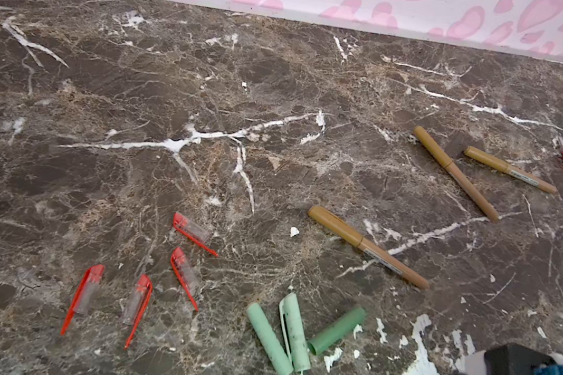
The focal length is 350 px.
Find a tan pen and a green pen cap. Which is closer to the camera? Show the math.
Tan pen: pixel (317, 211), depth ≈ 35.3 cm
Green pen cap: pixel (352, 319), depth ≈ 30.5 cm
Depths: 30.5 < 35.3
Answer: green pen cap
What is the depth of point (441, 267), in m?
0.378
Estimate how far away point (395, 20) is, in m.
0.561
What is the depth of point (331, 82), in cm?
45.6
